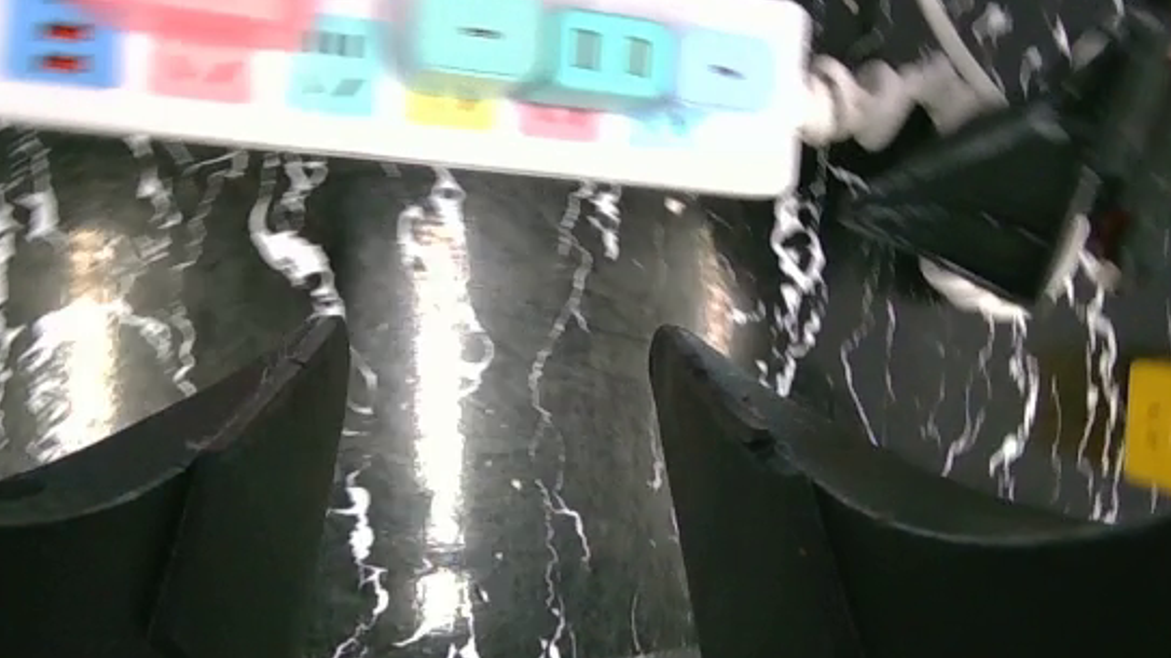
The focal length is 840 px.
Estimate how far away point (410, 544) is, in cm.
33.2
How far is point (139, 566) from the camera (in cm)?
6.8
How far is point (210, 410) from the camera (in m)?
0.10
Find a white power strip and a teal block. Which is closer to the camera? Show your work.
White power strip: at (104, 7), depth ≈ 23.1 cm
Teal block: at (611, 61), depth ≈ 26.8 cm
Comparison: 23.1 < 26.8
Closer: white power strip
